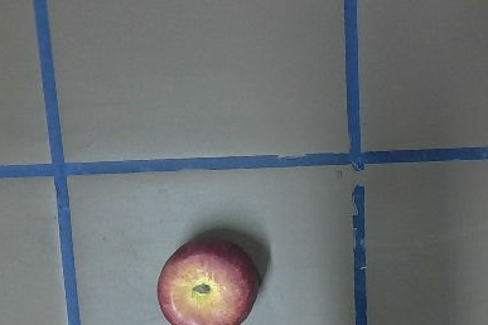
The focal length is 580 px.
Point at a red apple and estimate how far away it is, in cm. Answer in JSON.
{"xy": [209, 279], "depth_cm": 42.3}
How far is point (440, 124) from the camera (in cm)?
46.7
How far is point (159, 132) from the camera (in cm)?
46.5
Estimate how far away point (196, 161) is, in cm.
46.9
